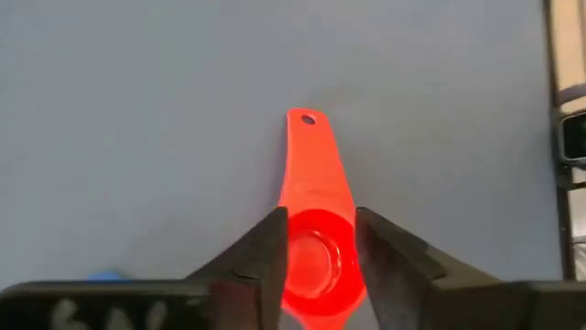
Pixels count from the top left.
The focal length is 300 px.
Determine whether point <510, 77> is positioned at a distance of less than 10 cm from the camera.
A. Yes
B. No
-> B. No
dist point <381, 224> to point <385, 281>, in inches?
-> 0.7 in
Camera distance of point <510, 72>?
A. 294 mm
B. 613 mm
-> A. 294 mm
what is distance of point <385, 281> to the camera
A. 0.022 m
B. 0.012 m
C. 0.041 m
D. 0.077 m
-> D. 0.077 m
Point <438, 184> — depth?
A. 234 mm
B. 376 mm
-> A. 234 mm
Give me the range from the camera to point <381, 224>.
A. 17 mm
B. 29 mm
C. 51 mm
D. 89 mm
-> D. 89 mm
